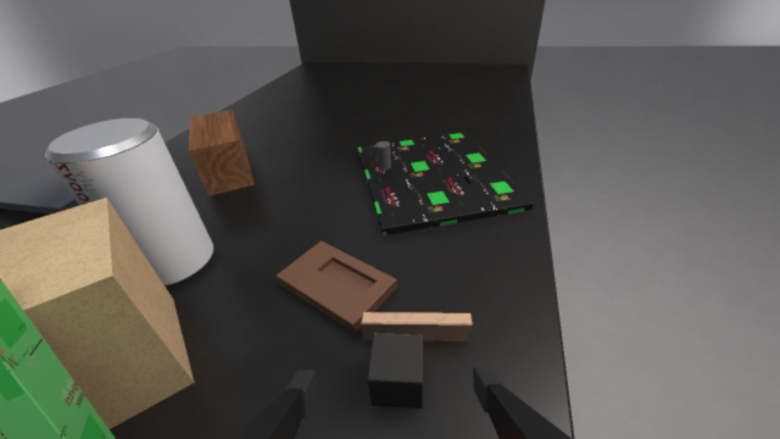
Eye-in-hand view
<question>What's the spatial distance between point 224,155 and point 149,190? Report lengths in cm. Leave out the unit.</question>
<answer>15</answer>
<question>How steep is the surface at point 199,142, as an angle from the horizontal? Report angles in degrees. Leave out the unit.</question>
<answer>1</answer>
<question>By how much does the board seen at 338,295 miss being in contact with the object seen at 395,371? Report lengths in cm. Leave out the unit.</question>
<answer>3</answer>
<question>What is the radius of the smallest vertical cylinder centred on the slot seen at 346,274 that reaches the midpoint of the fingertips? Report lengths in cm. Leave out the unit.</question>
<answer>13</answer>
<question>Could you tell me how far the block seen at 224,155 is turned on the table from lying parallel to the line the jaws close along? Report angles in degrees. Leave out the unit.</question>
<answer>67</answer>
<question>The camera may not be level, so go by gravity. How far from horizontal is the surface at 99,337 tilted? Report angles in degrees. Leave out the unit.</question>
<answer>90</answer>
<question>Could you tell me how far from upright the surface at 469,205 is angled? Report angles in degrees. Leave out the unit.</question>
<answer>90</answer>
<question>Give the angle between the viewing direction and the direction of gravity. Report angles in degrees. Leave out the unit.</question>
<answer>53</answer>
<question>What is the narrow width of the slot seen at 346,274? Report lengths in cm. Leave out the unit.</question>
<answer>2</answer>
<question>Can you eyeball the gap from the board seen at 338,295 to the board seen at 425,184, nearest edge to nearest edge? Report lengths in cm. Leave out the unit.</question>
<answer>4</answer>
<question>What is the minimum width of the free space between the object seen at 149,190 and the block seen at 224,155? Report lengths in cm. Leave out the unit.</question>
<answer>8</answer>
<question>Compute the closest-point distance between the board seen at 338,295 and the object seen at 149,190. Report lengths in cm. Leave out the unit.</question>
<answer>7</answer>
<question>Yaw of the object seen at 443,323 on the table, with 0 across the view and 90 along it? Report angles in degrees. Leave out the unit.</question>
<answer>3</answer>
